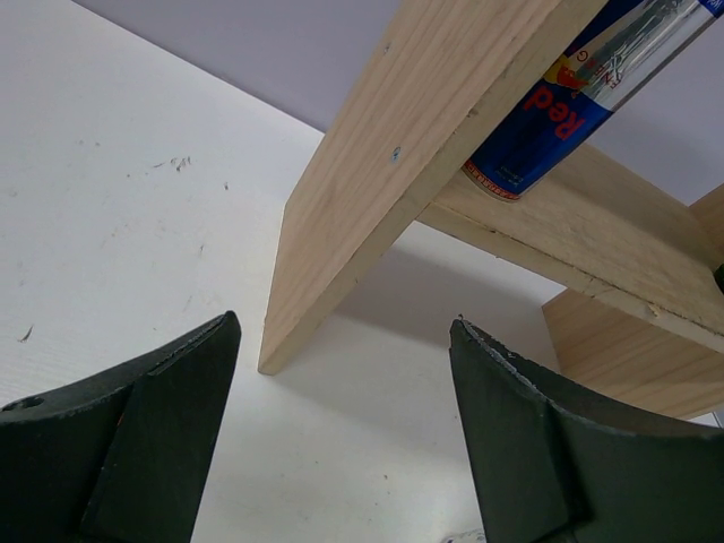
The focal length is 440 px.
Exercise: find the lateral displacement from the fingertips to the can at pixel (635, 36). (Unit: mm) Just the number. Positive means right.
Answer: +122
71 millimeters forward along the gripper axis — would that still leave it short of the can at pixel (635, 36)?
Answer: yep
